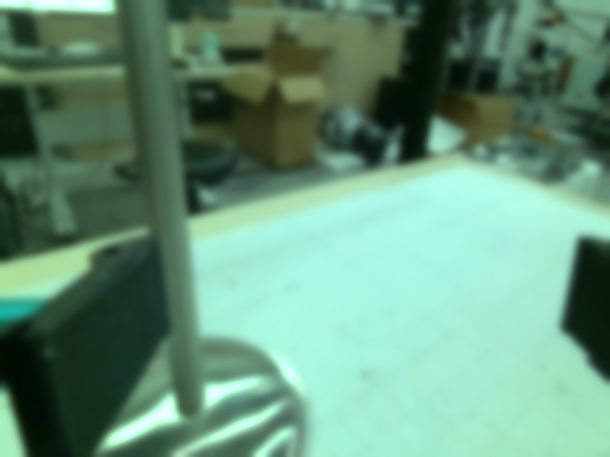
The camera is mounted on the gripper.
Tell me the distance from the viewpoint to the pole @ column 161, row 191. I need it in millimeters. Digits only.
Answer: 189
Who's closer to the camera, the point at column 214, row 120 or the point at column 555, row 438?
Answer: point at column 555, row 438
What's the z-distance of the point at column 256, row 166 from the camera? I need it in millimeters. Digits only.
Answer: 2436
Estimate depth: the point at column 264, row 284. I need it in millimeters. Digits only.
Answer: 396
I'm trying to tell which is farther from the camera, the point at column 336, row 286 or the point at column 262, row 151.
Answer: point at column 262, row 151
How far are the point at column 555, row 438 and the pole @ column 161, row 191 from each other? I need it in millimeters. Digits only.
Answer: 284
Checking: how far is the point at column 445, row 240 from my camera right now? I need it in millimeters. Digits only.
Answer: 490
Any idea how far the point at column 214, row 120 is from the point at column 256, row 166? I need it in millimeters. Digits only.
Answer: 449
